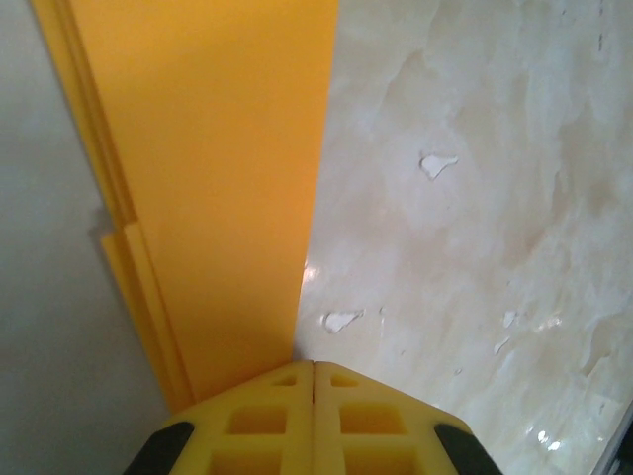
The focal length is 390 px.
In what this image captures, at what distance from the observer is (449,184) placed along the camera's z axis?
11.6 cm

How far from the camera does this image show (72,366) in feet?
0.218

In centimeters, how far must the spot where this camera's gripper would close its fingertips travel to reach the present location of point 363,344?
1.8

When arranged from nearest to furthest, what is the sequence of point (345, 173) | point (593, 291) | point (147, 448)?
point (147, 448) → point (345, 173) → point (593, 291)

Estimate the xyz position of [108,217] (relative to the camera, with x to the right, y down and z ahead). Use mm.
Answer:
(-35, -4, 67)

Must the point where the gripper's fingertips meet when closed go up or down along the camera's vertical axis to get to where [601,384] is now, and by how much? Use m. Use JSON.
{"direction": "down", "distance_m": 0.044}

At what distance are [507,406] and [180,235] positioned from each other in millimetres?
147

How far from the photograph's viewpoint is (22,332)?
0.062 meters

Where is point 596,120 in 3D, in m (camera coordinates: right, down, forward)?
(0.124, -0.052, 0.167)

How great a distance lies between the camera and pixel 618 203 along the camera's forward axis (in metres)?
0.191

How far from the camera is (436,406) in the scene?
127 mm

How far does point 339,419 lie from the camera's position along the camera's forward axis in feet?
0.219

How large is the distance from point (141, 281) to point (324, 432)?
0.040m

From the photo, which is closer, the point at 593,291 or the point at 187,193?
the point at 187,193

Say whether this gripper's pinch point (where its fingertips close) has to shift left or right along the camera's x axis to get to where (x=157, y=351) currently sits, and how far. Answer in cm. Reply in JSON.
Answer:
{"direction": "left", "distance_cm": 3.0}

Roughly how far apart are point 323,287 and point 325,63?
0.051 m

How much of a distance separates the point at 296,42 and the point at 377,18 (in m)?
0.027

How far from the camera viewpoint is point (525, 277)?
0.487 feet

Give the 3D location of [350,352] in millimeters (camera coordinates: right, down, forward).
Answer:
(11, 29, 102)

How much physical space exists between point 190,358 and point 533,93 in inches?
5.52

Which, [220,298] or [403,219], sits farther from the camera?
[403,219]

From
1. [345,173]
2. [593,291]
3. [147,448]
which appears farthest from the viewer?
[593,291]

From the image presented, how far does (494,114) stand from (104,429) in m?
0.134

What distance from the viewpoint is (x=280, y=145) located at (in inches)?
3.15

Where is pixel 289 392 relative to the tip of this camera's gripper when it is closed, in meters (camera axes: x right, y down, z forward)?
(-0.005, -0.005, -0.019)

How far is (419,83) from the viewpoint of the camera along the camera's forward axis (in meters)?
0.104
